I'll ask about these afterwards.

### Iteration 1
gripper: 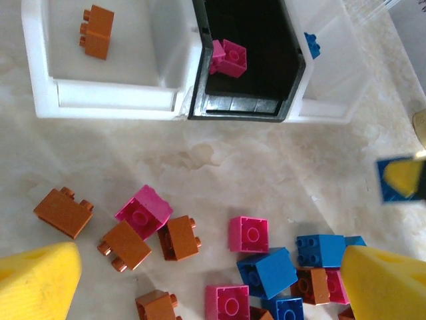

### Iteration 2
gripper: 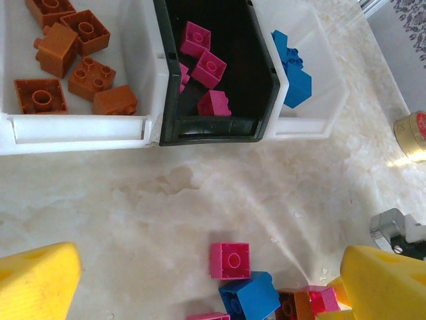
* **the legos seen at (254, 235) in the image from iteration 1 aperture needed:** 3.8 cm
